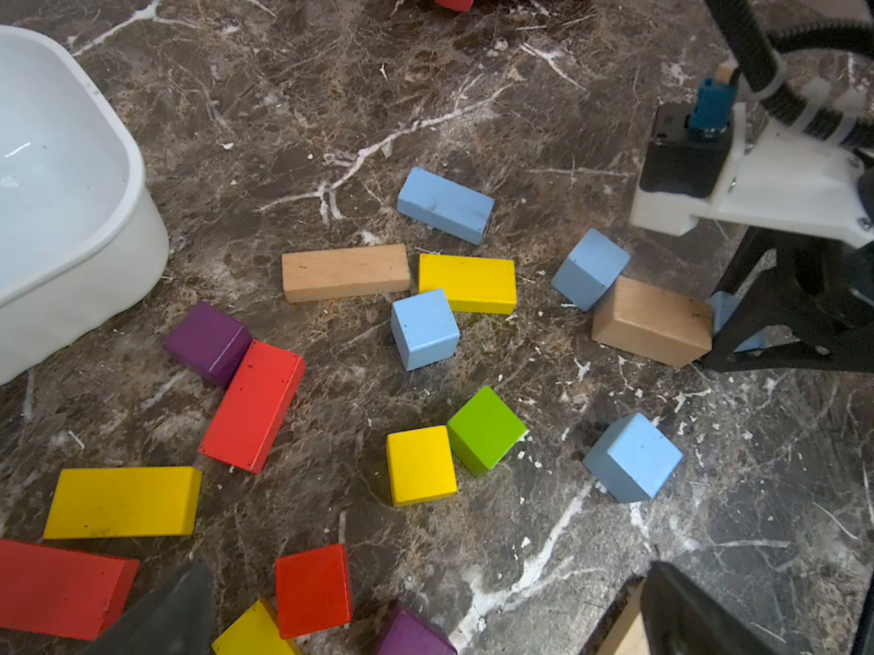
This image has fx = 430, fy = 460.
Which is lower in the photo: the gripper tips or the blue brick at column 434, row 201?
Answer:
the gripper tips
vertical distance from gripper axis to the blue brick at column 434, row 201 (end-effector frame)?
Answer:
3.6 cm up
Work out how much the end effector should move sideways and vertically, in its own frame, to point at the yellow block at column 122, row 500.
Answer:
14.3 cm left and 6.5 cm down
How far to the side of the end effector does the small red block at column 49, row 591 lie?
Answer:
16.2 cm left
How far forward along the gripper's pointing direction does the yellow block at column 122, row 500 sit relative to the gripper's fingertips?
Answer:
about 8.5 cm
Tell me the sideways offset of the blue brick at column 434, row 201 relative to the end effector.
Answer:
0.4 cm right
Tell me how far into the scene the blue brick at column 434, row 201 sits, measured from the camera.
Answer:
about 28.5 cm
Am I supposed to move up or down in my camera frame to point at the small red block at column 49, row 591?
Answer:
down
